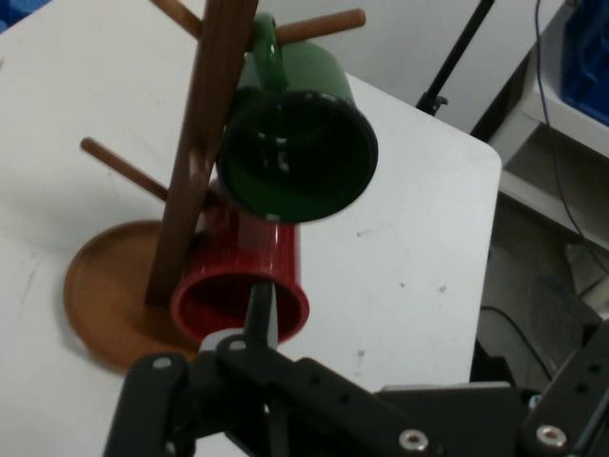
- How far is point x=515, y=288 from where the picture was taken? A rough figure will do.
- 141 cm.
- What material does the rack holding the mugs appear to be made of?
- Brown wood
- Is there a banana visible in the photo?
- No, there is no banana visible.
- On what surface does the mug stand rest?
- A white tabletop
